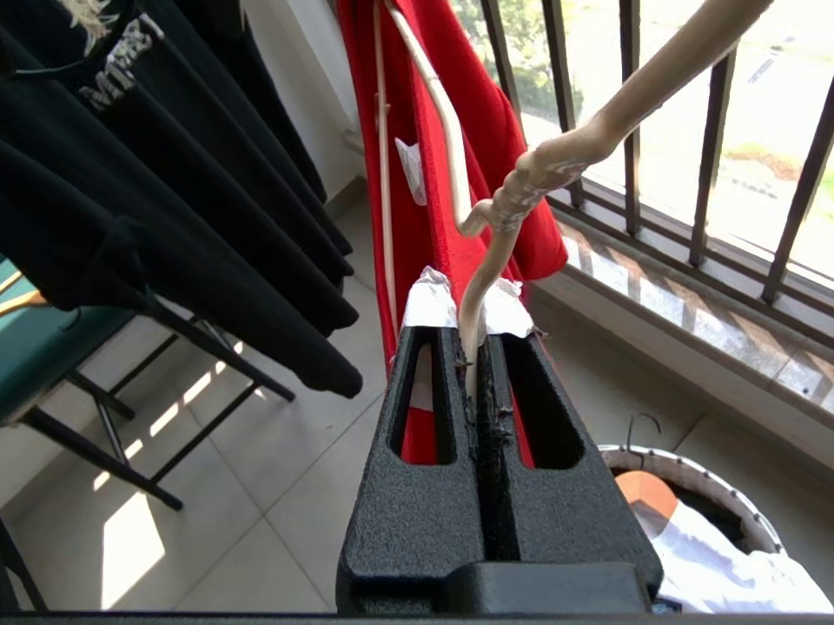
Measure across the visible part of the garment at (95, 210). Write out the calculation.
Physical size ≈ 14.6 cm
Opposite edges: (33, 282), (139, 160)
Apparent size = √((139 - 33)² + (282 - 160)²) = 162 px
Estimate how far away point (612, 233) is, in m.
1.039
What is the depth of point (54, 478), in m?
1.797
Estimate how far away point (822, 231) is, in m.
0.767
